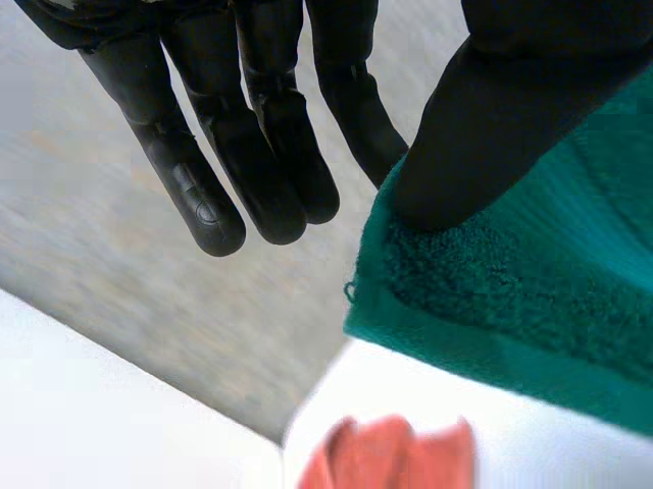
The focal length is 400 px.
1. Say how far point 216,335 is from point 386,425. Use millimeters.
349mm
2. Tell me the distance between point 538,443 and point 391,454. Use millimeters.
143mm
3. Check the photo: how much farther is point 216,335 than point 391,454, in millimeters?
276mm
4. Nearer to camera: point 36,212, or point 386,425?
point 386,425
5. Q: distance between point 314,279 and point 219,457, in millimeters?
317mm
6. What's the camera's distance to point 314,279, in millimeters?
706mm
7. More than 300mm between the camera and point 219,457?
yes
